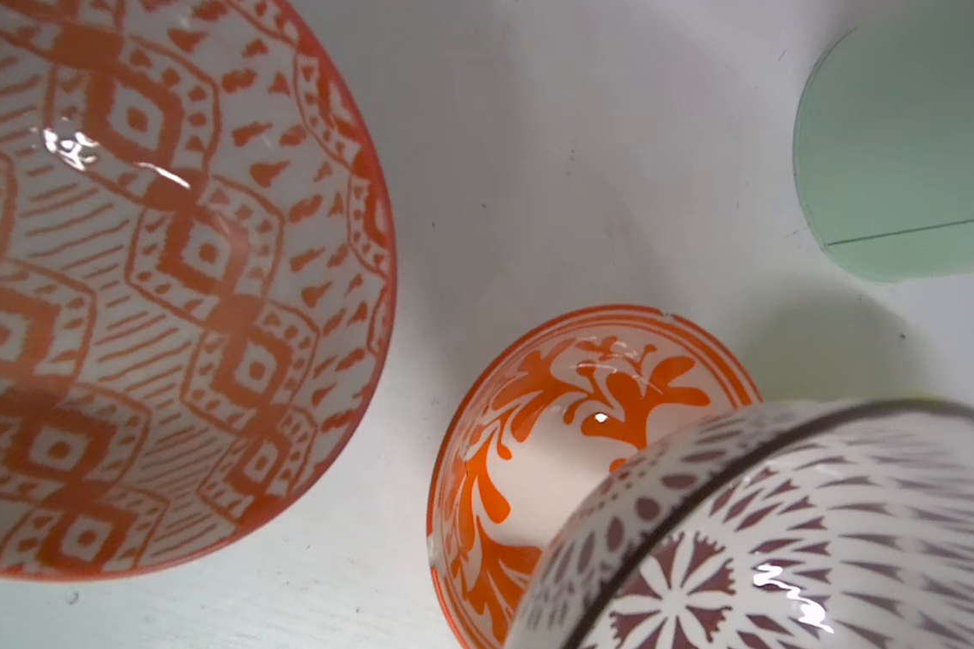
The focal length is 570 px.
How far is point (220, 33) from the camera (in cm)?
11.3
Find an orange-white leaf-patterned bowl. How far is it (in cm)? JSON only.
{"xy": [614, 375], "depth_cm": 19.4}
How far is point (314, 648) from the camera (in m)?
0.205
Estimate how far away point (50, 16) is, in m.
0.115
